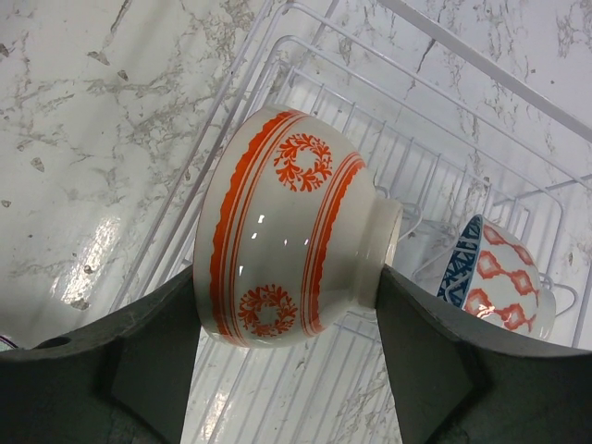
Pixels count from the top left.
**From the camera, how far is point <30, 185>?**
Around 25.2 centimetres

**From the camera, how far is point <83, 80>?**
Around 26.7 centimetres

**From the camera, how far is point <438, 266>?**
Around 33.3 centimetres

